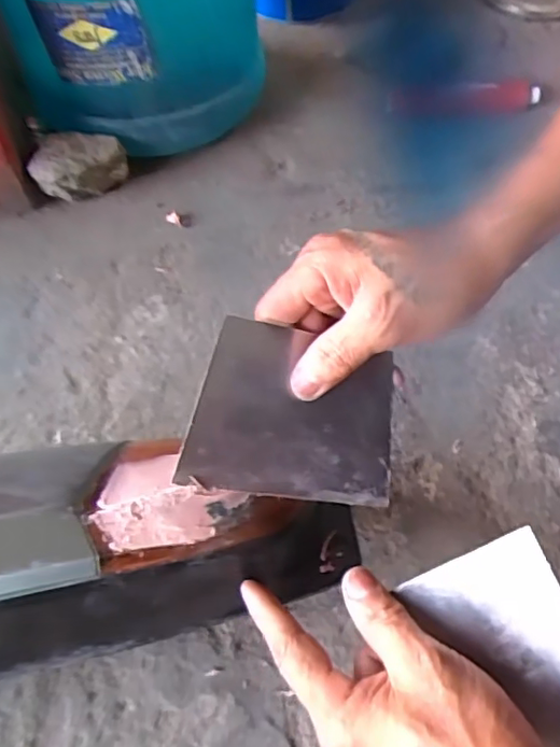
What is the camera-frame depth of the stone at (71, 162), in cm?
60.4
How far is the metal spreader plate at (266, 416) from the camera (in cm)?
33.7
